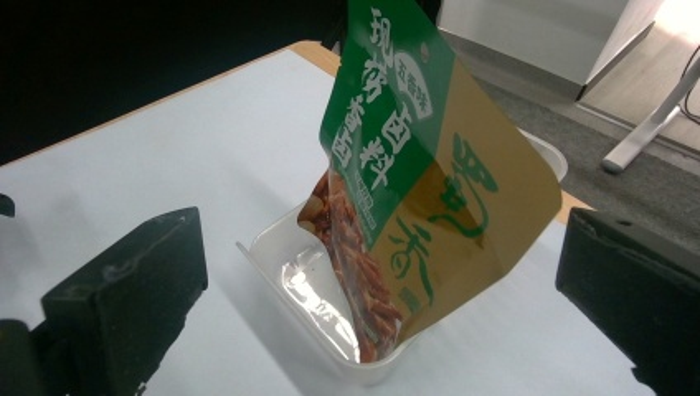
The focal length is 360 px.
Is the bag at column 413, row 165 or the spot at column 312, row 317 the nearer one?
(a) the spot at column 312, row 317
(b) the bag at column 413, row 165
(b)
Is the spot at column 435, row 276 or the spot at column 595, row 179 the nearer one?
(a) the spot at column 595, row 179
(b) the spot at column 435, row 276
(b)
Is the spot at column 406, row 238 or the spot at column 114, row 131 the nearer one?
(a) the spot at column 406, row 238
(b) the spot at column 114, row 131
(a)
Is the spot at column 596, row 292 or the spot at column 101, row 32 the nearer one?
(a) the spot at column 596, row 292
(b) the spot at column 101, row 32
(a)
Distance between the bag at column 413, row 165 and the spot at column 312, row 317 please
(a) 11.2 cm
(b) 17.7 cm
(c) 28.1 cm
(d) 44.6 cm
(b)
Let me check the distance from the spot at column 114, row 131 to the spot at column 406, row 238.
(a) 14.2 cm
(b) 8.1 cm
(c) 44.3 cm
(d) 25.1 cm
(c)
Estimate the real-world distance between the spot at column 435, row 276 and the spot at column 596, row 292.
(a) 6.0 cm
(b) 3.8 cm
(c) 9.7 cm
(c)
